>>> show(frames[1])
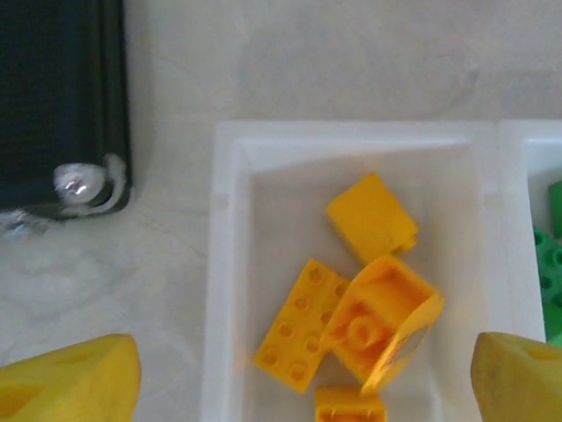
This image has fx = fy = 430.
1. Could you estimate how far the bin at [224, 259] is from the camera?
roughly 17.5 centimetres
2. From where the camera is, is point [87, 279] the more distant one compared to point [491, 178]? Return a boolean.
true
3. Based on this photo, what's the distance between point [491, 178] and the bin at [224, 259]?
roughly 11.5 centimetres
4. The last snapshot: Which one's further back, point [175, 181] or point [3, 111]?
point [175, 181]
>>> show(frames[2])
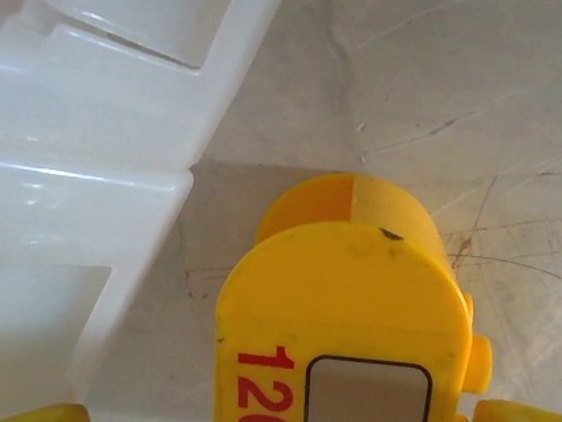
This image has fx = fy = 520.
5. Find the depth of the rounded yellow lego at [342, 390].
roughly 7.9 centimetres
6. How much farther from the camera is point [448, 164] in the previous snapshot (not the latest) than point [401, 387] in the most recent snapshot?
12.5 centimetres
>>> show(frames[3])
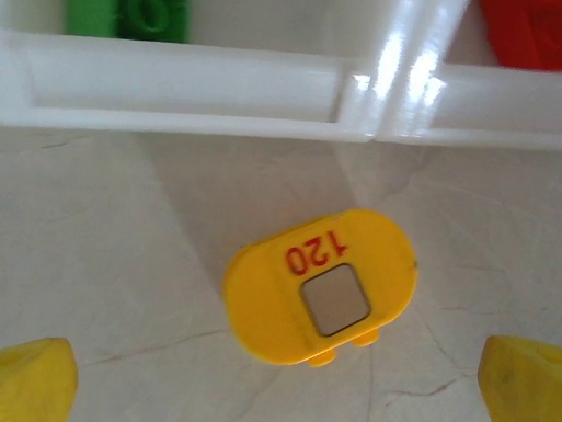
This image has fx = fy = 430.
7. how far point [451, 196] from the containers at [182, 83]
roughly 11.8 centimetres
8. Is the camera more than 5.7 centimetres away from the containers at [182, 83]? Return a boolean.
true
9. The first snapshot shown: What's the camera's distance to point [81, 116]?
roughly 20.2 centimetres
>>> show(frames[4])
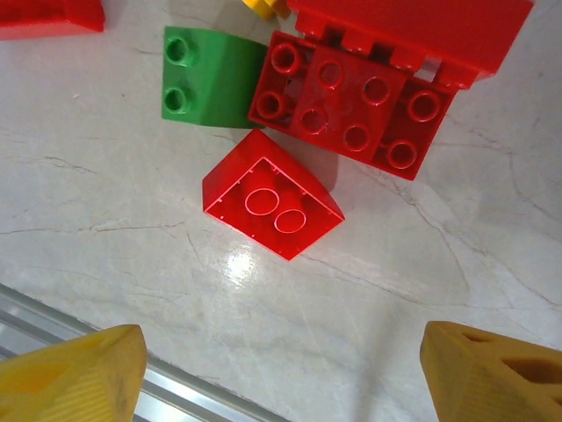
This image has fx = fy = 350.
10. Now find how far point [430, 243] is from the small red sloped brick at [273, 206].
roughly 6.6 centimetres
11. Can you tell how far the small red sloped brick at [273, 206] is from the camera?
roughly 13.1 centimetres
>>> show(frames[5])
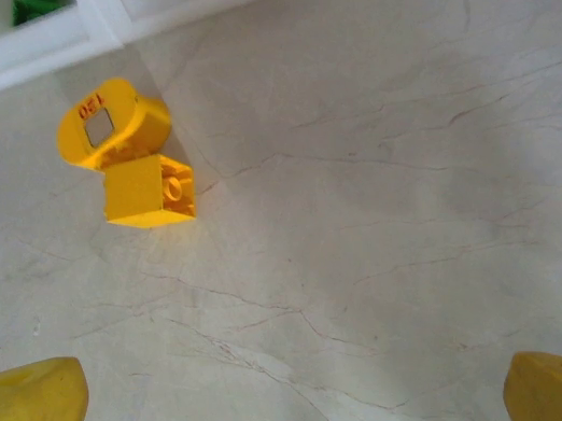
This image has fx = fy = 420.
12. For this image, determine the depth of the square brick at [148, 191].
roughly 22.7 centimetres
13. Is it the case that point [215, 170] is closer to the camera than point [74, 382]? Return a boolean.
false
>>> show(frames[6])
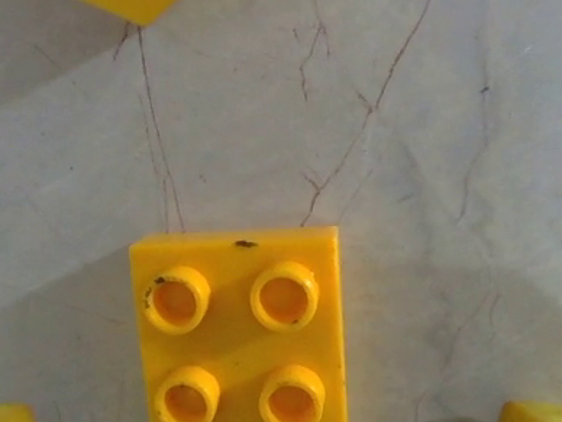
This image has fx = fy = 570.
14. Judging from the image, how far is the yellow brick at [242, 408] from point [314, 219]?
roughly 3.1 centimetres
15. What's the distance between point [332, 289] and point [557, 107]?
roughly 4.2 centimetres
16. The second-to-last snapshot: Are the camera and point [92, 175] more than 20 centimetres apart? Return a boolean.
true
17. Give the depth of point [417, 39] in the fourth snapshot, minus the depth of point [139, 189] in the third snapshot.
-6.3 centimetres
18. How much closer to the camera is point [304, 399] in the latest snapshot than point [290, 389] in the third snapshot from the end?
9.3 centimetres
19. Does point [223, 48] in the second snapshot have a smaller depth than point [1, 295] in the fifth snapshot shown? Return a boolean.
true
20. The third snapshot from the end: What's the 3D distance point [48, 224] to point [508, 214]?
roughly 22.5 centimetres
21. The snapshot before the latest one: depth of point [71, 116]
roughly 25.7 centimetres
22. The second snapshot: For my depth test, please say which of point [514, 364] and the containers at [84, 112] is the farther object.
point [514, 364]
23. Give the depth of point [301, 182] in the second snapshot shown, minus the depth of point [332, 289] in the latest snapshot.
2.1 centimetres
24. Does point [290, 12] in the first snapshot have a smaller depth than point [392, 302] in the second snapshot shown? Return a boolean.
false
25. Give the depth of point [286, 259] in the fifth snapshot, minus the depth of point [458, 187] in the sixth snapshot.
13.7 centimetres
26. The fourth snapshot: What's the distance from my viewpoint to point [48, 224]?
roughly 19.2 centimetres
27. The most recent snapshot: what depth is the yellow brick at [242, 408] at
roughly 8.5 centimetres
